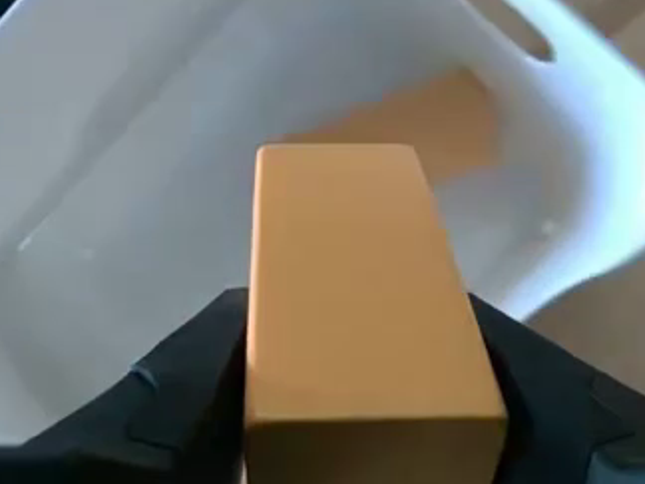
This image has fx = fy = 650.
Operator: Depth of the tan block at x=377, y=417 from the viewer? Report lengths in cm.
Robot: 7.4
